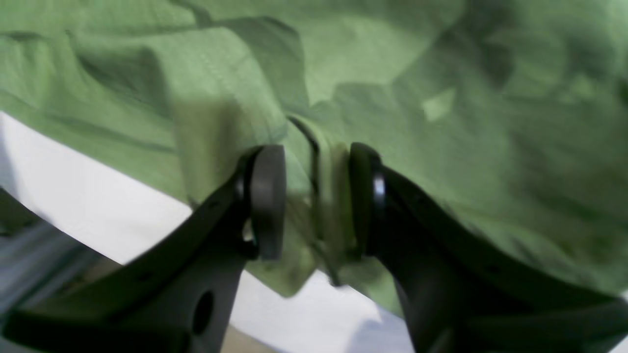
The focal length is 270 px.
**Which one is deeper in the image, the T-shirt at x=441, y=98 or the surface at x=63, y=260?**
the surface at x=63, y=260

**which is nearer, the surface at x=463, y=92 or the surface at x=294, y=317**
the surface at x=463, y=92

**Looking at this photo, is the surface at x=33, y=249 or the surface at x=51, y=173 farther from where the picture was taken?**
the surface at x=33, y=249

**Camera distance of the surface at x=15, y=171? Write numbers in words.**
nine inches

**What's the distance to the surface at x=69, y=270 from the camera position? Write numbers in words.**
thirteen inches

